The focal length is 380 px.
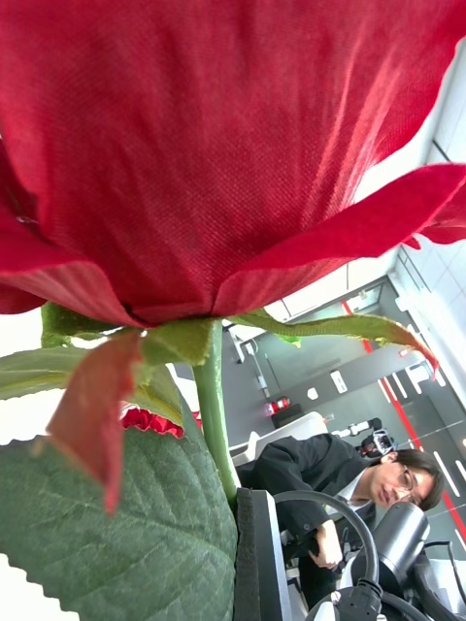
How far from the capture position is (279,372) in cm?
540.9

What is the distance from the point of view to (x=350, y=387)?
4.524 metres
